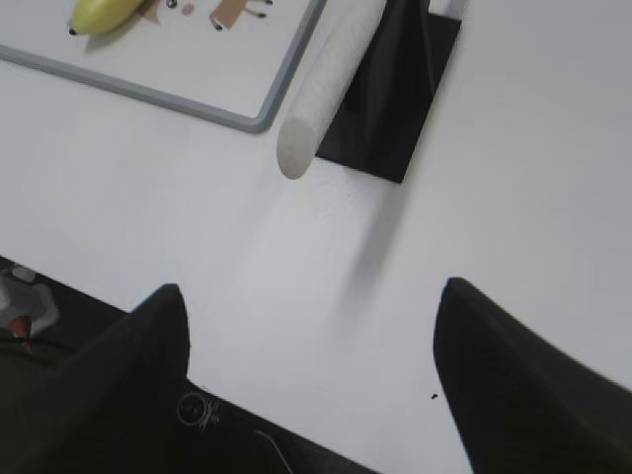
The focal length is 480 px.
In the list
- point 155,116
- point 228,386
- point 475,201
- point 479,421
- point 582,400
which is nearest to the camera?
point 582,400

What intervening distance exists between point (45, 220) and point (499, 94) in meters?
0.365

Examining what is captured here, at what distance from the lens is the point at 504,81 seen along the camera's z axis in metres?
0.387

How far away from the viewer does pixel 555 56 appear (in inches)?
15.41

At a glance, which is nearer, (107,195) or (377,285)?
(377,285)

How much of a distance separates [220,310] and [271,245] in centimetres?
5.8

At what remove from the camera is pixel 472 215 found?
0.350 metres

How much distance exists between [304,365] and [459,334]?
23.2cm

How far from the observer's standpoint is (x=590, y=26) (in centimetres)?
39.9

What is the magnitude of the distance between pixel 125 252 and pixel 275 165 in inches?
5.05

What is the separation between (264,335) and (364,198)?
12.2cm

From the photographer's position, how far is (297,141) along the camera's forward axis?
0.219 meters

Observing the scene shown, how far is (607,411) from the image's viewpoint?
0.222 ft

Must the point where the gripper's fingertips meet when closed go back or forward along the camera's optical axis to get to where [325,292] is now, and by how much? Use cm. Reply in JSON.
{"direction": "forward", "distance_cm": 21.7}

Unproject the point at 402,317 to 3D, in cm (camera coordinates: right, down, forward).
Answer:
(5.7, 6.7, 32.8)

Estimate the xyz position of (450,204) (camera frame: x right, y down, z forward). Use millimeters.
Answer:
(97, -10, 354)

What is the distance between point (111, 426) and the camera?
7.9 cm

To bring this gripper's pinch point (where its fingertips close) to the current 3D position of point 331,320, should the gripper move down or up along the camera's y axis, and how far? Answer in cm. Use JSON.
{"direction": "down", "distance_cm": 4.4}

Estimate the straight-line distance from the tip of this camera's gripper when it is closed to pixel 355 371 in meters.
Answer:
0.211

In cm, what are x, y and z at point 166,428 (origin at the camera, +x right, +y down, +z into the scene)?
(-3.3, 4.6, 10.7)

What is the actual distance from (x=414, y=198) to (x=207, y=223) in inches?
6.09

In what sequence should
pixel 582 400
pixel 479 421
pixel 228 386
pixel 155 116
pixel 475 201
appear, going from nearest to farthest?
pixel 582 400, pixel 479 421, pixel 228 386, pixel 475 201, pixel 155 116

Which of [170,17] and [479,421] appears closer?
[479,421]

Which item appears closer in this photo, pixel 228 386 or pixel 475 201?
pixel 228 386

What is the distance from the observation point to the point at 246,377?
1.053 ft

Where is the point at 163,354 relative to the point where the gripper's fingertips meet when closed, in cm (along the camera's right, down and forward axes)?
(-3.1, 0.3, -1.8)

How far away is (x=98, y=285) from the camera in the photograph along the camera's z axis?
35.2 cm
